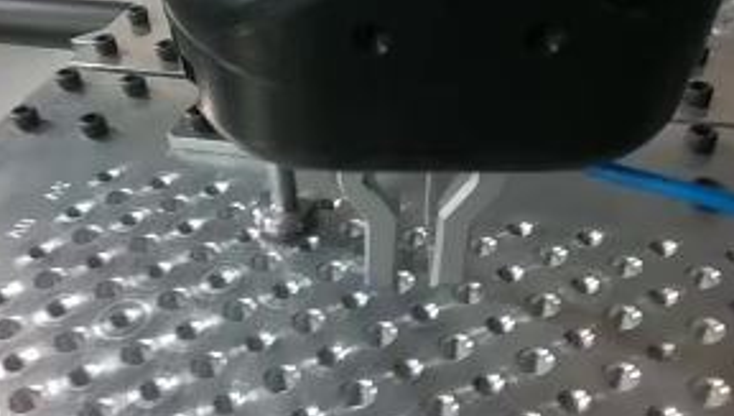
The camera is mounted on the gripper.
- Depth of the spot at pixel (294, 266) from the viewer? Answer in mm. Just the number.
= 225
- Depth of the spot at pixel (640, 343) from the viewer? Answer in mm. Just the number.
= 197
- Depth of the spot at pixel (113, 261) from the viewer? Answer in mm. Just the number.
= 232
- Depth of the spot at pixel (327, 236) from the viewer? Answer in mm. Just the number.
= 235
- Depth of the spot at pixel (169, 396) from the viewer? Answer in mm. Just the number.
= 191
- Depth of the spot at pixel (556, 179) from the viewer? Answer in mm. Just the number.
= 251
